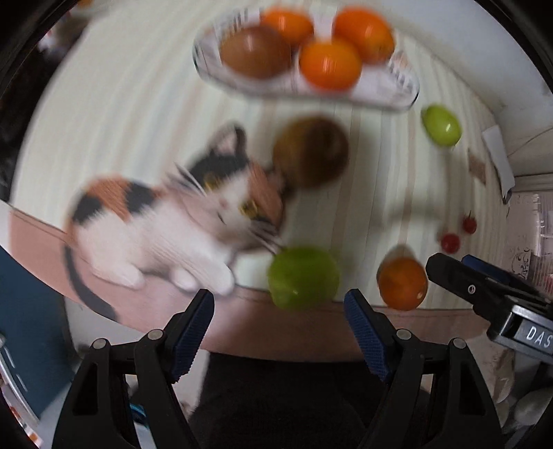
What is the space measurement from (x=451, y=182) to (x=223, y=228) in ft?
1.051

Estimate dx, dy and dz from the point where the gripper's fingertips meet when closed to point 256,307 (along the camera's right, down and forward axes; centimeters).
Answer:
(-2.1, 3.8, 7.0)

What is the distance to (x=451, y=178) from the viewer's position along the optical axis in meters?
0.231

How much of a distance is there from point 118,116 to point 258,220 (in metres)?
0.218

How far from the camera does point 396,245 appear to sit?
0.718 feet

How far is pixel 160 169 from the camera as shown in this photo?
183mm

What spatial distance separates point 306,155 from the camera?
15.9 cm

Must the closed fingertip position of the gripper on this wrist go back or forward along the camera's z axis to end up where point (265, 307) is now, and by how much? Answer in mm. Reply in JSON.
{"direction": "forward", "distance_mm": 71}

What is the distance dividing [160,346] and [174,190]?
158 millimetres

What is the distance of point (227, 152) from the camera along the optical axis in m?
0.191

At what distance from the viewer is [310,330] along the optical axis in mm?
208

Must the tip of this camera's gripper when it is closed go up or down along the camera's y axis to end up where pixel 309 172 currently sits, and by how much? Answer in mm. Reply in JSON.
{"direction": "up", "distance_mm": 85}

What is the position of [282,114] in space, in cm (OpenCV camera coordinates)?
(0.5, -12.5, 19.5)

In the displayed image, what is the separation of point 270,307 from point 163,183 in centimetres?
16.3

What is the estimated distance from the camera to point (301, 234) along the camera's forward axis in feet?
0.667

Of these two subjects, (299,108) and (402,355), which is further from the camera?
(299,108)

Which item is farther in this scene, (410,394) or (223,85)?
(223,85)

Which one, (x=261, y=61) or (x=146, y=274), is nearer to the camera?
(x=261, y=61)

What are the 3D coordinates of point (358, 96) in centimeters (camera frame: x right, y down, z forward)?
(9.6, -16.4, 19.9)

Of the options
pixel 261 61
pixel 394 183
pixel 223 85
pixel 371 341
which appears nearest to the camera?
pixel 371 341

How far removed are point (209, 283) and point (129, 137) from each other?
0.185 m

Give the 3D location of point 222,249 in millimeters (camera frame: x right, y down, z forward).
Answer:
(-52, 14, 194)

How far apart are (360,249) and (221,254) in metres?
0.142

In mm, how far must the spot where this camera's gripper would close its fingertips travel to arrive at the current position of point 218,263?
85

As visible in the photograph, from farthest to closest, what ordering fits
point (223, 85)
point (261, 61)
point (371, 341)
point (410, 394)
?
point (223, 85) > point (261, 61) > point (371, 341) > point (410, 394)

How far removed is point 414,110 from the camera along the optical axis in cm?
21.9

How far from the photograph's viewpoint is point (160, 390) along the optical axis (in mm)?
44
